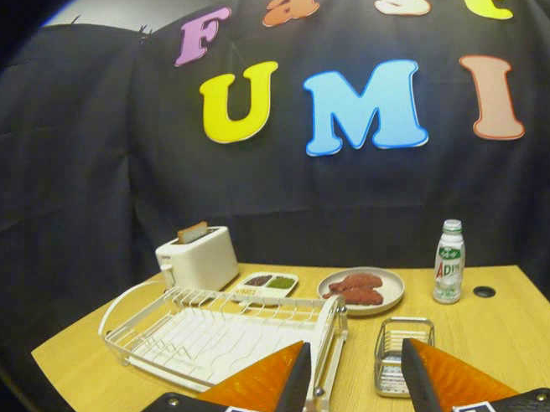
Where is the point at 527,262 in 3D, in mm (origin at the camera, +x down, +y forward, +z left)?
(172, 526, -715)

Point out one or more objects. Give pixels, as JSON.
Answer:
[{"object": "wire basket", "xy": [390, 373]}]

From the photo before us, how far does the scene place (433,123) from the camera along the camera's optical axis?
0.599 metres

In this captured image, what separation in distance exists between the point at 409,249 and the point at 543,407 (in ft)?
2.345

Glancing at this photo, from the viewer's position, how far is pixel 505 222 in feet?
1.793

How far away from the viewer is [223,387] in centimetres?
8.7

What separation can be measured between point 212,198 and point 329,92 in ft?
1.803

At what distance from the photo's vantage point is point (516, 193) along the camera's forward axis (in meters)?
0.524

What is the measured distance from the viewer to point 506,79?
478 millimetres

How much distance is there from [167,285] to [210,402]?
0.665 meters

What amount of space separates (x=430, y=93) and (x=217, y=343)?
83.5 cm

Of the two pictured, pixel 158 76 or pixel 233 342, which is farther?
pixel 158 76

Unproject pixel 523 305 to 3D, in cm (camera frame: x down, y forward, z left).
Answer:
(22.5, 34.9, -49.0)

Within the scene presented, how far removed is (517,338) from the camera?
0.267m

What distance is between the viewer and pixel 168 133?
1006 millimetres

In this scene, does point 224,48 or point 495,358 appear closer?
point 495,358

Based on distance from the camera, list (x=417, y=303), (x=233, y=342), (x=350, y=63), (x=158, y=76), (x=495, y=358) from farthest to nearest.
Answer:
(x=158, y=76)
(x=350, y=63)
(x=417, y=303)
(x=233, y=342)
(x=495, y=358)

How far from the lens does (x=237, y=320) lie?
21.00 inches
